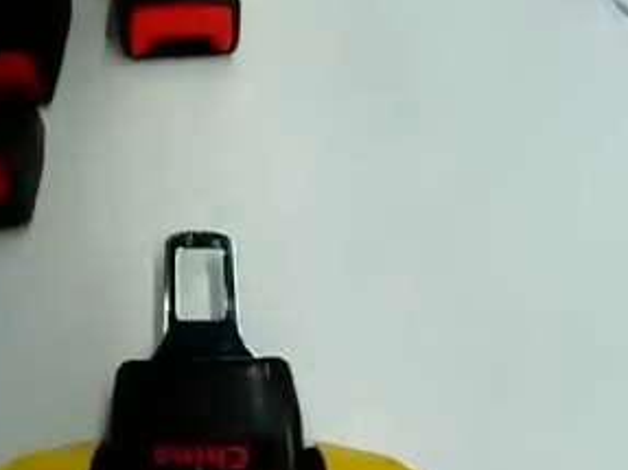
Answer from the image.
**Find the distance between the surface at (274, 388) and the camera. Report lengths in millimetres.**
117

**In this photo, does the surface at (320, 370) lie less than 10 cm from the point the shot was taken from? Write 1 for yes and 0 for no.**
0

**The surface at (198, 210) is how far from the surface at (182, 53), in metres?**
0.077

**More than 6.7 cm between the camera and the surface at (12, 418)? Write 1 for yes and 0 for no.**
1

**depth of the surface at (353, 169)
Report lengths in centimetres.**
18.7

